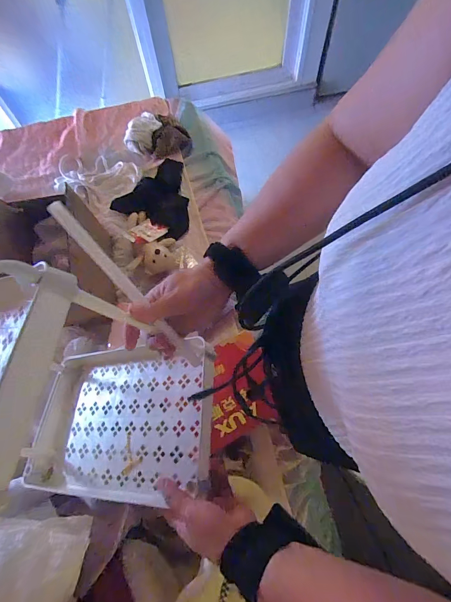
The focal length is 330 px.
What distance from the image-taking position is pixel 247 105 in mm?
1553

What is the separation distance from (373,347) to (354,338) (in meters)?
0.016

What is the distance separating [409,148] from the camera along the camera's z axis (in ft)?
0.619

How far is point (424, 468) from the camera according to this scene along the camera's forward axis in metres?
0.165

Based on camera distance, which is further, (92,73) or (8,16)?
(92,73)

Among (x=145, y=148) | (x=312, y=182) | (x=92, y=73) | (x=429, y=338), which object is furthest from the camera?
(x=92, y=73)

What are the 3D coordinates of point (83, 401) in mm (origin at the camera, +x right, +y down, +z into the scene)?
(-240, 169, 565)

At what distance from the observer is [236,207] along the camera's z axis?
2.838 feet

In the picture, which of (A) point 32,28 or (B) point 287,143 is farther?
(B) point 287,143

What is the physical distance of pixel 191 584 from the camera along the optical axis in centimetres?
46.7

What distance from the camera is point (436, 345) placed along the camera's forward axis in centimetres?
16.4

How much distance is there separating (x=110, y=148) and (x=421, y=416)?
0.982 m

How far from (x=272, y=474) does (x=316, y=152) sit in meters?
0.559

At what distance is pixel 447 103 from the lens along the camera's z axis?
168 millimetres

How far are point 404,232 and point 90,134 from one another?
1019 millimetres

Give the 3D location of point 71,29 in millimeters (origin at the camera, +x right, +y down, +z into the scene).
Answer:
(-624, -1099, 1276)

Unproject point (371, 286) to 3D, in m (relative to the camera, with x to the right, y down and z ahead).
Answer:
(0.088, -0.009, 0.198)

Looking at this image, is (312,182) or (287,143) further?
(287,143)

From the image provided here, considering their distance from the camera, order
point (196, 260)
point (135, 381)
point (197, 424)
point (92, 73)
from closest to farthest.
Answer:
point (197, 424) < point (135, 381) < point (196, 260) < point (92, 73)

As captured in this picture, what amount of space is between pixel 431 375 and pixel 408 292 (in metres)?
0.044

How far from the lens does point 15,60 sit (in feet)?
4.268

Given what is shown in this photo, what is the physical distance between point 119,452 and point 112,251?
488mm

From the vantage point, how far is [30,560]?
1.417ft
